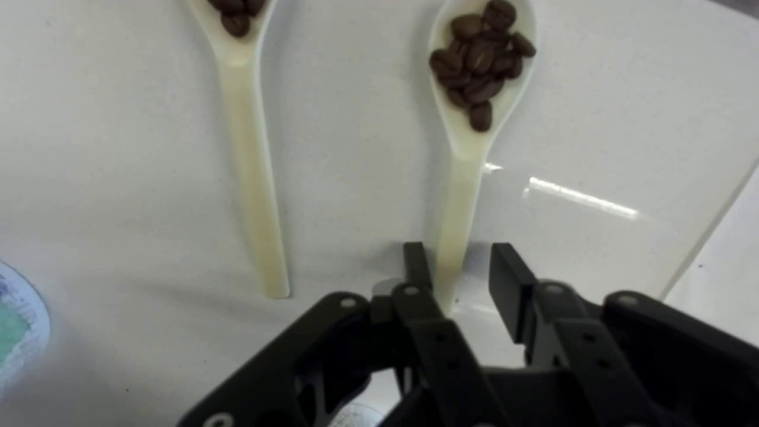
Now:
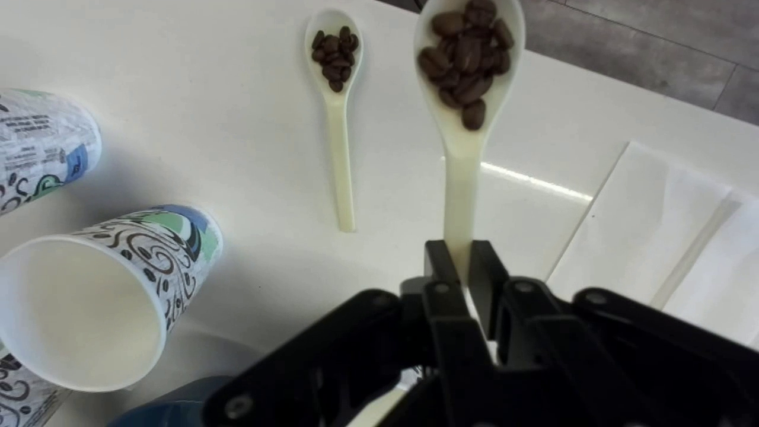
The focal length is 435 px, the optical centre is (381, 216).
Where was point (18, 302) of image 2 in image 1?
out of view
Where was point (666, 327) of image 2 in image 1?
on the gripper
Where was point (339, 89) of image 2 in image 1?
[242, 31]
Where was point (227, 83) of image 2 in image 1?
[15, 19]
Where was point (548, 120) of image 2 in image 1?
[640, 99]
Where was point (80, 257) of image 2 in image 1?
out of view
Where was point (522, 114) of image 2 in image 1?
[595, 89]
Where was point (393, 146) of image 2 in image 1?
[355, 147]
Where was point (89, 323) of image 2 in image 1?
out of view
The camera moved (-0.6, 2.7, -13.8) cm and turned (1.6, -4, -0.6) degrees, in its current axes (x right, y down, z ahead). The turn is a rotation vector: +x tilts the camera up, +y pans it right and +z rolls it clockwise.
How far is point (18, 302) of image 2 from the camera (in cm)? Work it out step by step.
Match in image 1: out of view, so can't triangulate
Depth ≈ 22.8 cm
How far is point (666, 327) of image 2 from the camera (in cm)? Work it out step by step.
Match in image 1: it moves with the camera, so can't triangulate
Depth ≈ 10.8 cm
